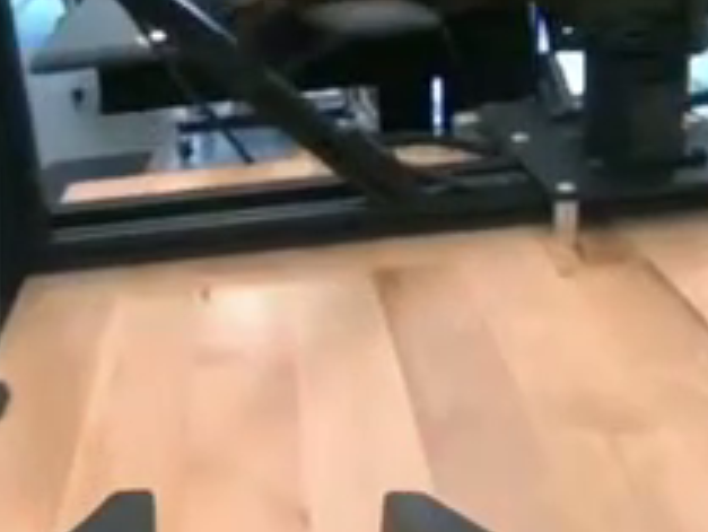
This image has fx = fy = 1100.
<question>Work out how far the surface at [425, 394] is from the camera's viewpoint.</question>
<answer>0.467 m</answer>
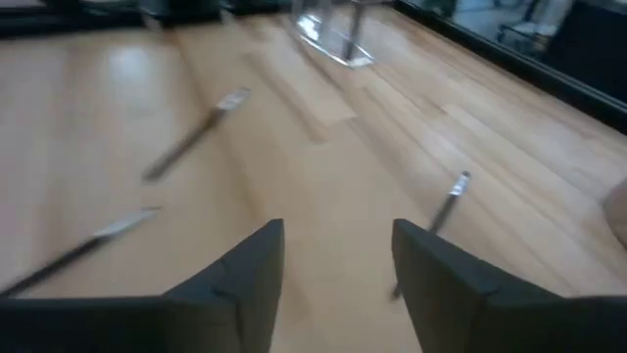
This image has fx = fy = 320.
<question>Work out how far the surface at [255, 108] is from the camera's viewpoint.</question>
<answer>0.329 m</answer>
